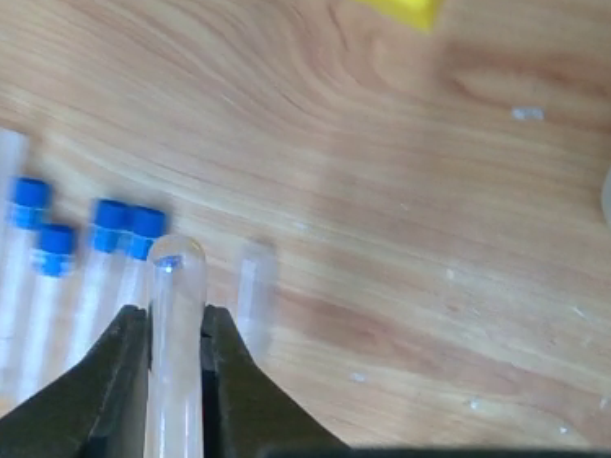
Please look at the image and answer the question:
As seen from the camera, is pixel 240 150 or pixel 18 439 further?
pixel 240 150

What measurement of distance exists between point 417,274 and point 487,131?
0.169ft

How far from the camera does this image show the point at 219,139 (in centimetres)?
24.1

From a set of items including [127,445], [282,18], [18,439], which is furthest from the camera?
[282,18]

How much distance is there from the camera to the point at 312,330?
9.73 inches

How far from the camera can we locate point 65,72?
0.790 ft

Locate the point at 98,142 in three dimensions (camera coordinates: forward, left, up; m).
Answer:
(0.243, 0.074, 0.031)

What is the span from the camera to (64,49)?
24.0cm

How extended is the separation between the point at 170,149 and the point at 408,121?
0.081m

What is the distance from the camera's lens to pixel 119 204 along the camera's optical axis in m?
0.238

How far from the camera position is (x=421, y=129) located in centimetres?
23.6

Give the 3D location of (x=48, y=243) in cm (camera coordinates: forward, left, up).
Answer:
(23.8, 9.1, -0.5)

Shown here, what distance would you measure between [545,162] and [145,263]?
0.136 metres

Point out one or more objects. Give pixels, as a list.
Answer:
- clear tube [178,400]

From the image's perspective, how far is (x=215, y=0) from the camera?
0.235 metres

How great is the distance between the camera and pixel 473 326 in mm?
244

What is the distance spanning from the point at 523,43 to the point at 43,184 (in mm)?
166

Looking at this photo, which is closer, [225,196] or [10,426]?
[10,426]
